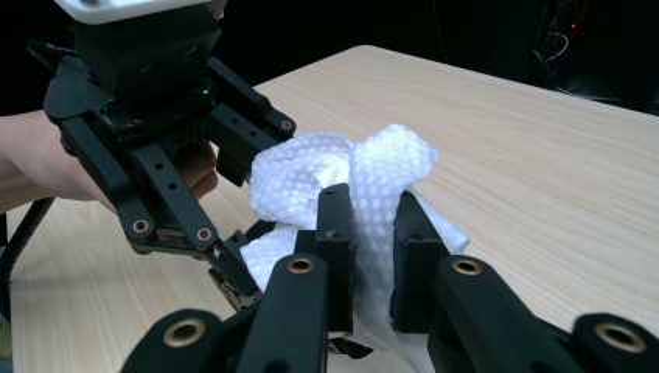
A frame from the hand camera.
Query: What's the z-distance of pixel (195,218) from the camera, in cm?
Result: Approx. 13.2 centimeters.
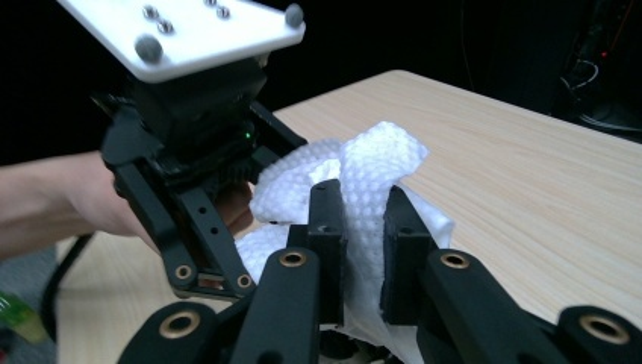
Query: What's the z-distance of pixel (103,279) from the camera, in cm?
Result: Approx. 29.8 centimeters.
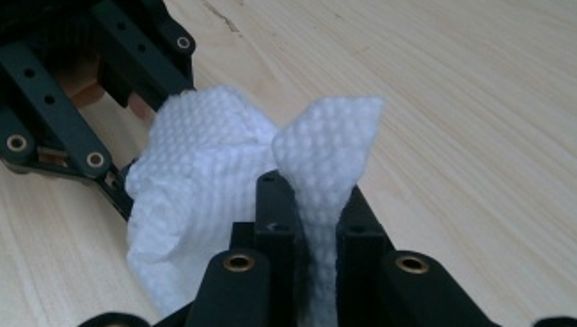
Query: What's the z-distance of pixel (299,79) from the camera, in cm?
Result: Approx. 26.3 centimeters.
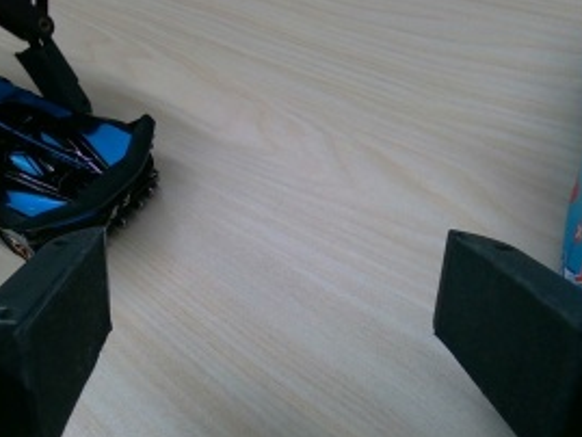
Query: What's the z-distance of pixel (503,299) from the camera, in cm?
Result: Approx. 8.5 centimeters.
